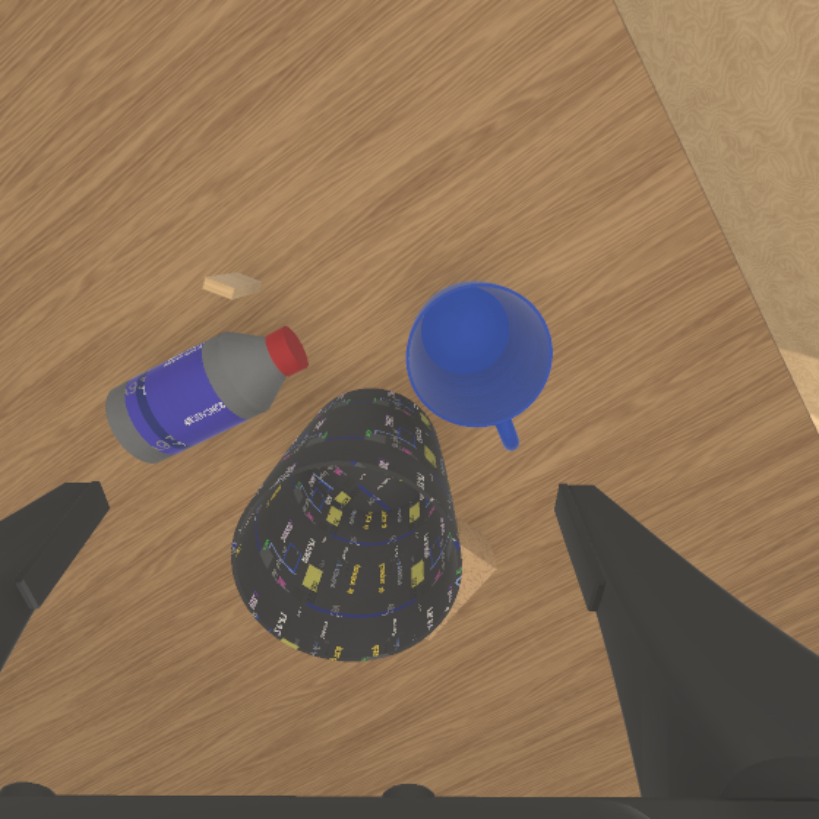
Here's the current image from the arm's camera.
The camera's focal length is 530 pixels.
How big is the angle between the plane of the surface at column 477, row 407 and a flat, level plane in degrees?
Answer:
87
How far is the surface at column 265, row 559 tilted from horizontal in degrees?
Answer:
89
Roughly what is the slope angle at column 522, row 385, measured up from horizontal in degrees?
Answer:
87
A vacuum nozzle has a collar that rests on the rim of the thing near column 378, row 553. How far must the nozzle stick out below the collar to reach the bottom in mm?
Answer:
143
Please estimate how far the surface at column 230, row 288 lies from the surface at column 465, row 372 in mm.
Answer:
163
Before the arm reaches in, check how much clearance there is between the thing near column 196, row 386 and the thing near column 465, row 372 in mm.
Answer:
71
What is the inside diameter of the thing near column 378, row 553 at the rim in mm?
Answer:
106
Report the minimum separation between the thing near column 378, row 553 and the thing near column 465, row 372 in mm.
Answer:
20
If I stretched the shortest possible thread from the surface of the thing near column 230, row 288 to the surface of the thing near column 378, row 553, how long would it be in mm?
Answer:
86
